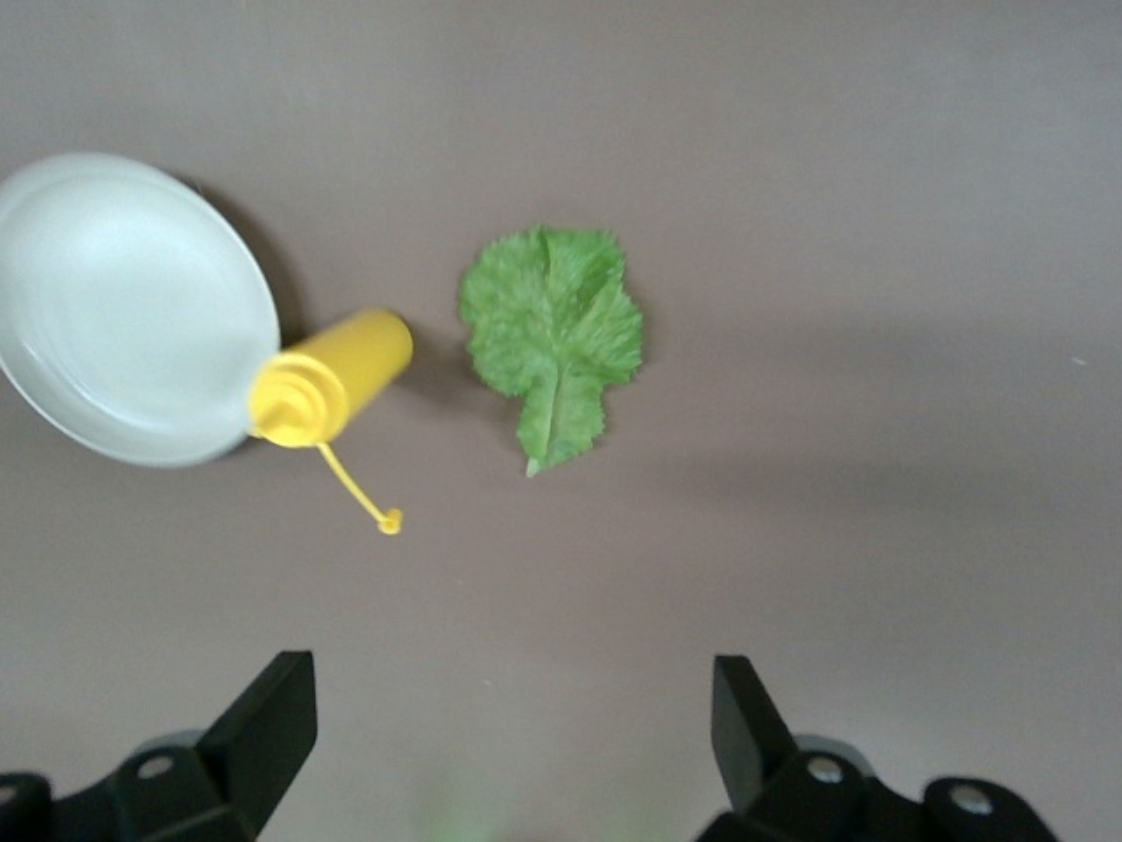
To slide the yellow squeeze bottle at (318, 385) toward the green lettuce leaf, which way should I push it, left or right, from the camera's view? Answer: right
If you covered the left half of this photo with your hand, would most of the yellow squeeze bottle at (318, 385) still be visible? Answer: no
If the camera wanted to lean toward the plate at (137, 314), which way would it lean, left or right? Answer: left
